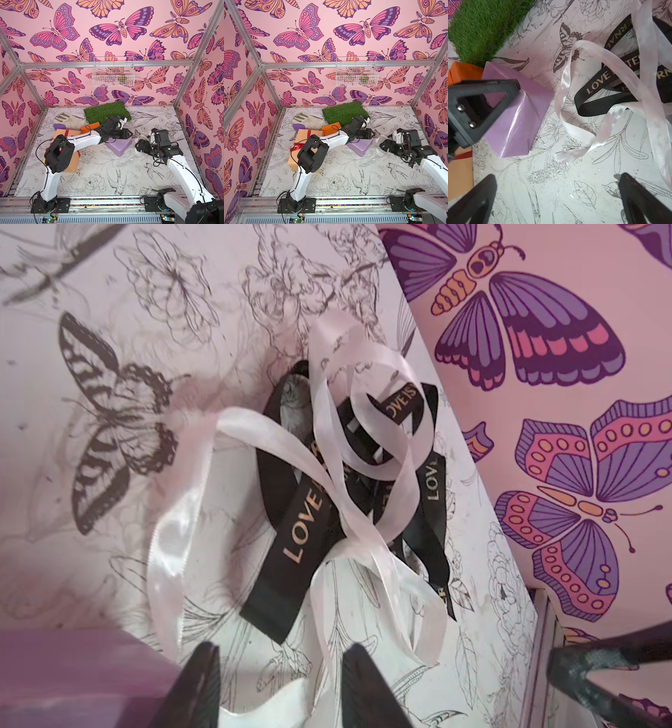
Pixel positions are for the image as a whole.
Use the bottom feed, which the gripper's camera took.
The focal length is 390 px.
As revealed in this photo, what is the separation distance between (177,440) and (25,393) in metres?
0.068

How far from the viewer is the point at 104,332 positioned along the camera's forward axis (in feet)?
0.557

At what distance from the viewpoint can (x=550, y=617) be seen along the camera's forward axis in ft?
1.876

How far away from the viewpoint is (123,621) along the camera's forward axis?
159 millimetres

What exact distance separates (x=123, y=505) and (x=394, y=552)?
0.194 metres

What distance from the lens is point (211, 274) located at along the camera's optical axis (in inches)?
8.94

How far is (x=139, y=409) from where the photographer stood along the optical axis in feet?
0.584

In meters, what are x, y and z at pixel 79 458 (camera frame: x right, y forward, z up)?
(-0.110, 0.154, 0.007)

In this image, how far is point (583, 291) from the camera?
15.89 inches

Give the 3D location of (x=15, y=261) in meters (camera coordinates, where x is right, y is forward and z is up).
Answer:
(-0.137, 0.144, 0.086)

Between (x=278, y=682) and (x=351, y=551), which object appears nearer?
(x=278, y=682)

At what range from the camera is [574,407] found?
45.5 centimetres

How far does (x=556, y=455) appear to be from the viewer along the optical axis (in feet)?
1.601

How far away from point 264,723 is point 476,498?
0.344 m

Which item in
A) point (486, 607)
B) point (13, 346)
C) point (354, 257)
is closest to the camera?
point (13, 346)

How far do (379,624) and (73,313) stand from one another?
262mm

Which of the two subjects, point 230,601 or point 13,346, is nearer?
point 13,346
